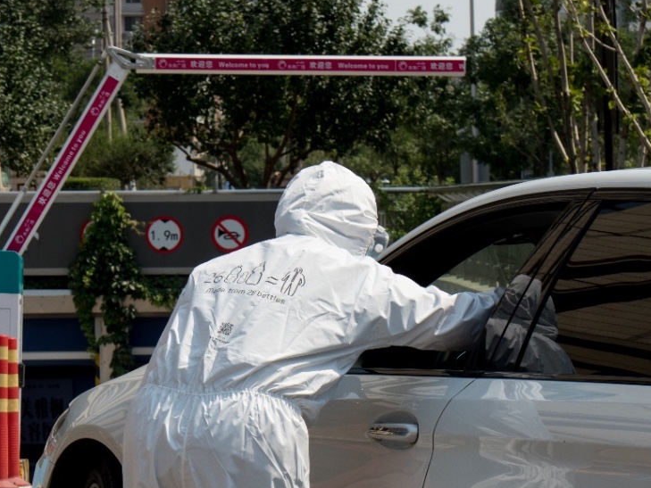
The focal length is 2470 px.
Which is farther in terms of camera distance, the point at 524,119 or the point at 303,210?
the point at 524,119

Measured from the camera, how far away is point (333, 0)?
58.6 m

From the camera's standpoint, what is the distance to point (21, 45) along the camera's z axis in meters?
62.2

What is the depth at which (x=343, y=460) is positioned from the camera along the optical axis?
6.56 m

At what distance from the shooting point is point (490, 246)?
8.32m

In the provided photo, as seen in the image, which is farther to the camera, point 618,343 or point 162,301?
point 162,301

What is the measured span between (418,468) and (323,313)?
54cm

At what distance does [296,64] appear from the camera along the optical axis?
19.8m

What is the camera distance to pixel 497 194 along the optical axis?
6767mm

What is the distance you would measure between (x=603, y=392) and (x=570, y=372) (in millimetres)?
307

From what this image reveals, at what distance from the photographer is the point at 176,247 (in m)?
30.1

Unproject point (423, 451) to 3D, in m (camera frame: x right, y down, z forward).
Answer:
(0.24, 0.51, 6.03)

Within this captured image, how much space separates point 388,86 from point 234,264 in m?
52.0

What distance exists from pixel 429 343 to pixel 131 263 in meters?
23.7

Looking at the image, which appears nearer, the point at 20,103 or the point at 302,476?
the point at 302,476

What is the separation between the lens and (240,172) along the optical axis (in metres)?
60.1

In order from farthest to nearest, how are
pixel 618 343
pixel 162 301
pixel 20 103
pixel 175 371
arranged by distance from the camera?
pixel 20 103 > pixel 162 301 > pixel 175 371 > pixel 618 343

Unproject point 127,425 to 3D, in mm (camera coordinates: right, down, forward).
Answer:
(-551, 506, 6862)

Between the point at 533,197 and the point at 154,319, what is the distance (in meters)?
24.2

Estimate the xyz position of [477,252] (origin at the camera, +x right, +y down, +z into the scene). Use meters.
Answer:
(0.51, 0.03, 8.25)

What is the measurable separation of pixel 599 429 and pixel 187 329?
186 centimetres

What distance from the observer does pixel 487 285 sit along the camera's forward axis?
9217 mm

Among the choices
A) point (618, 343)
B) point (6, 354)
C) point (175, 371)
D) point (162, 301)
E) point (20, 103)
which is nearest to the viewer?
point (618, 343)
